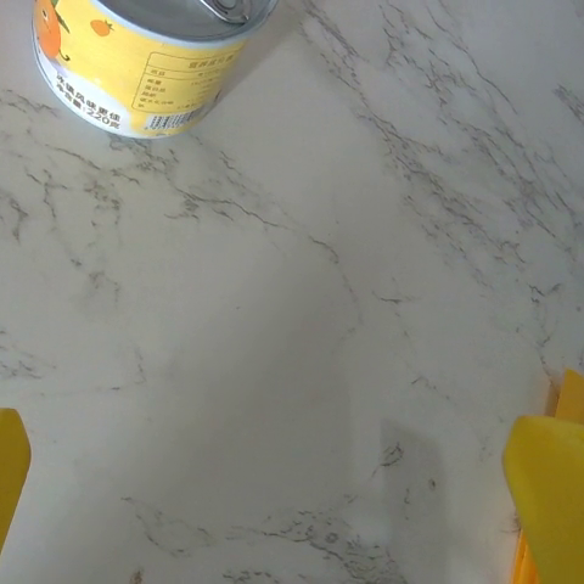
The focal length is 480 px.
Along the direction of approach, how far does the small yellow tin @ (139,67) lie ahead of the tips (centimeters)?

9.0 centimeters

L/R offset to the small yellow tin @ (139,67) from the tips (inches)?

Left: 1.6 inches

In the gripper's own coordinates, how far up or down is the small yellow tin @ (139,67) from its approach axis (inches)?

Up: 2.4 inches

